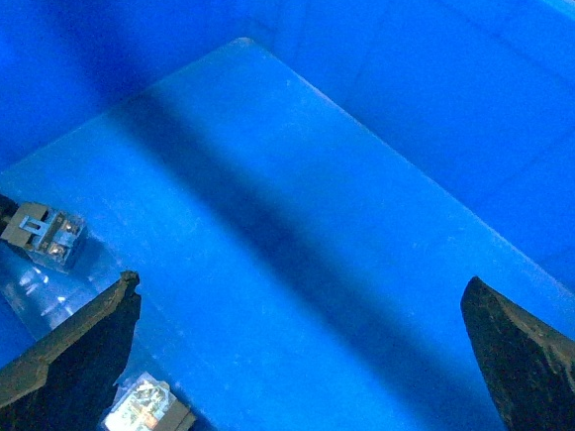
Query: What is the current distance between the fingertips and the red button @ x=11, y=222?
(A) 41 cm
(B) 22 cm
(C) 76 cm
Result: B
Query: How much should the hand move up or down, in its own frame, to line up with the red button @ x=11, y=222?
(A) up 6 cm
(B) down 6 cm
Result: B
